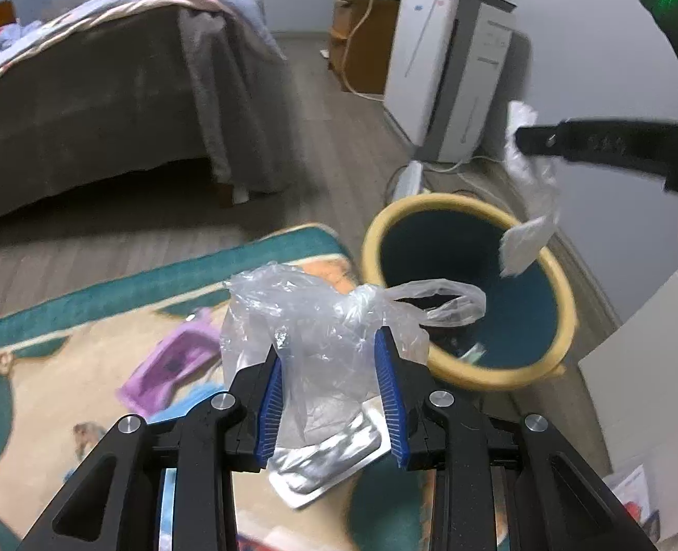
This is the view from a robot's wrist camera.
From the lens, the silver foil blister pack near (331, 453) is about twenty-one centimetres away.
From the lens, the bin near (565, 303) is about thirty-one centimetres away.
The distance from the camera to the point at (604, 277) comes out to fifty-nine centimetres.
The camera is separated from the point at (262, 431) by seven centimetres.
The distance from the tissue near (528, 240) to the silver foil blister pack near (331, 453) is twenty centimetres.
